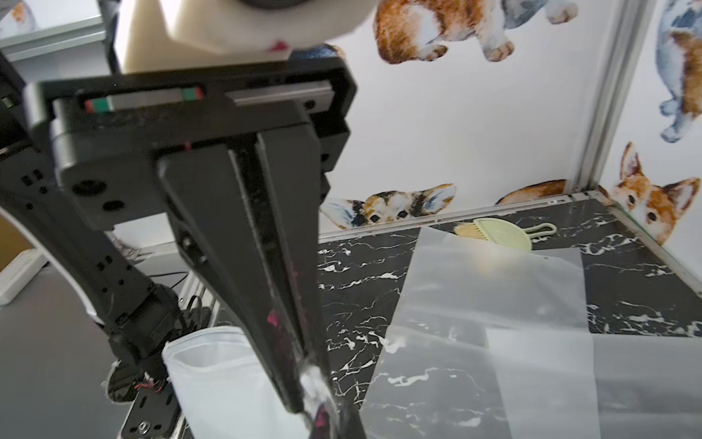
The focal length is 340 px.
Between point [517, 60] and point [340, 96], the one more in the foreground is point [340, 96].
The estimated depth of point [472, 374] from the camera is 42.9 cm.
The distance between the lens and point [530, 78] is 59.5 cm.
The distance between the camera and point [651, 119] comes out to 54.2 cm.
The picture puts point [221, 182] at a depth of 9.9 cm.
